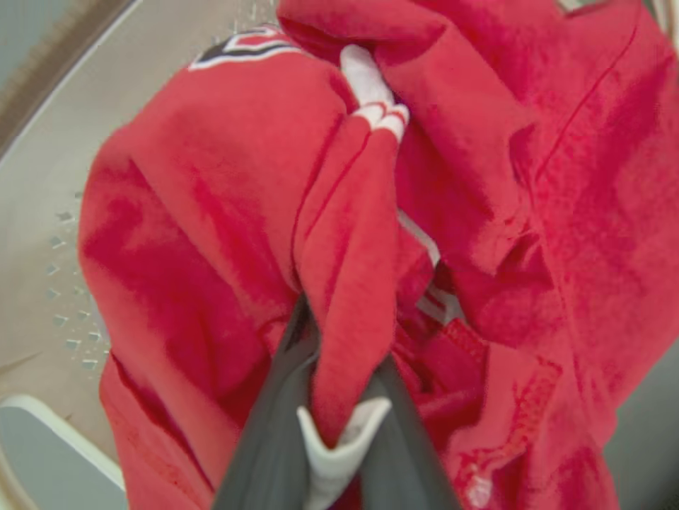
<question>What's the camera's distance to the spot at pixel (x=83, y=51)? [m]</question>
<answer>0.13</answer>
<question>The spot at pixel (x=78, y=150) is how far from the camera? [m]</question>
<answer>0.15</answer>
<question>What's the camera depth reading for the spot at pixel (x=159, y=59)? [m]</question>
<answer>0.16</answer>
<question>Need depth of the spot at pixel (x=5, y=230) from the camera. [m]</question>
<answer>0.13</answer>
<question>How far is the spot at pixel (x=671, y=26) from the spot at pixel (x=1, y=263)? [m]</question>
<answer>0.28</answer>
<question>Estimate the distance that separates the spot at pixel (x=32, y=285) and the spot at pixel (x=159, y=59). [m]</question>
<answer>0.12</answer>
